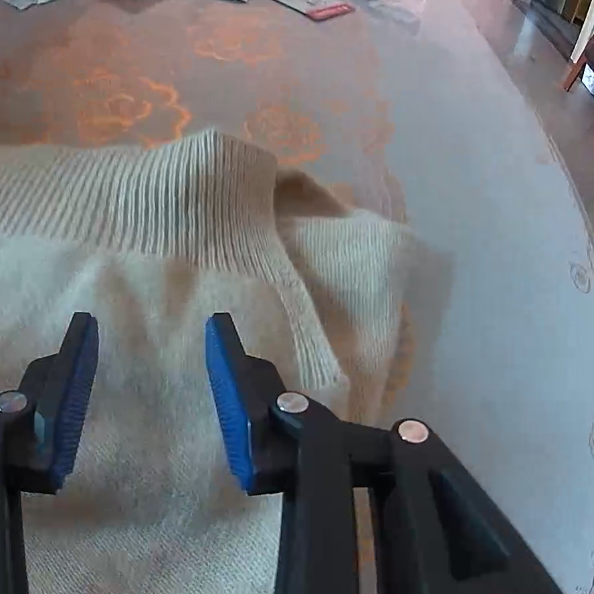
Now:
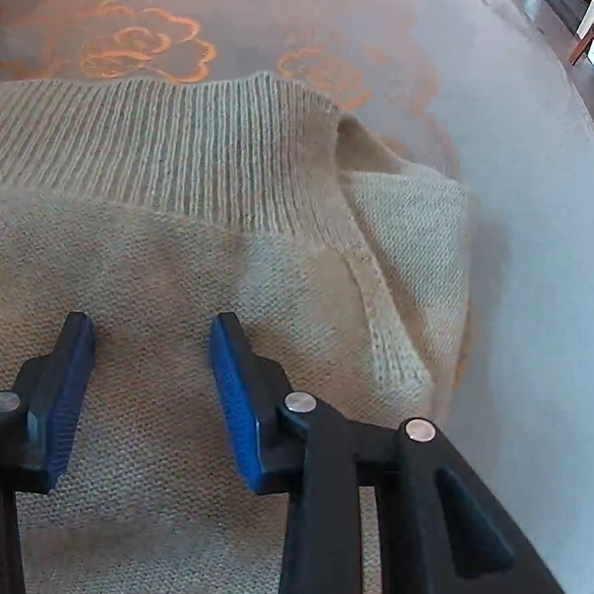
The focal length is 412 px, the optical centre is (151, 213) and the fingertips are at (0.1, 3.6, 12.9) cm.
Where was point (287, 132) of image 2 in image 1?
[229, 183]
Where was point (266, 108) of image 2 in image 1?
[212, 162]
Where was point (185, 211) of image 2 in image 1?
[142, 252]
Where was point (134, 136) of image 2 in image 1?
[104, 190]
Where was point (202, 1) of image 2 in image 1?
[181, 67]
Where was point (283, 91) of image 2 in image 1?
[228, 147]
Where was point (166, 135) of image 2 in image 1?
[130, 188]
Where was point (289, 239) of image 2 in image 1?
[225, 273]
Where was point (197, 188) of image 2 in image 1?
[152, 233]
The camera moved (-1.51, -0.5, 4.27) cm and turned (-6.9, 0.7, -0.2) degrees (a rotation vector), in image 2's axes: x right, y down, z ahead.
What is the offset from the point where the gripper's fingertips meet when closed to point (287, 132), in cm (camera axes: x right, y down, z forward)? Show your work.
Match in image 1: (229, 183)
Lens distortion: too large to triangulate
Depth by eye ≈ 15.8 cm
Right of the camera ≈ 5.5 cm
Down from the camera ≈ -3.3 cm
Offset = (right, down, depth) - fingertips = (5.5, -3.3, 15.8) - (0.1, 3.6, 12.9) = (5.4, -6.9, 2.9) cm
Would the fingertips close on that exact spot? no
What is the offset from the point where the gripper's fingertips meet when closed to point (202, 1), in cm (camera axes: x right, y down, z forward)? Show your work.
Match in image 1: (181, 67)
Lens distortion: too large to triangulate
Depth by eye ≈ 28.4 cm
Right of the camera ≈ 3.9 cm
Down from the camera ≈ -16.3 cm
Offset = (right, down, depth) - fingertips = (3.9, -16.3, 28.4) - (0.1, 3.6, 12.9) = (3.8, -19.9, 15.5) cm
Would the fingertips close on that exact spot? no
